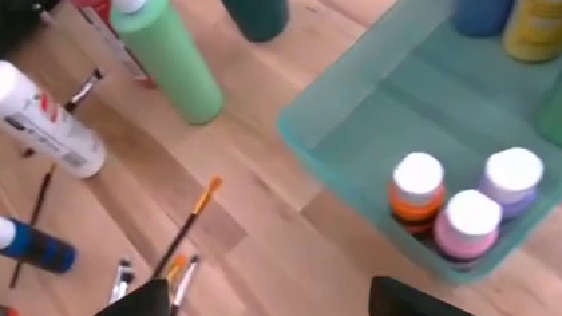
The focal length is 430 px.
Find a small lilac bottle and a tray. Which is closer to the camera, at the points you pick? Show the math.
Small lilac bottle: pixel (511, 178), depth ≈ 23.7 cm
Tray: pixel (428, 91), depth ≈ 37.9 cm
Comparison: 23.7 < 37.9
Closer to the camera: small lilac bottle
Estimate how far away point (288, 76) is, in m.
0.43
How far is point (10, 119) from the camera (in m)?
0.36
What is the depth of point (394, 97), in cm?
38.7
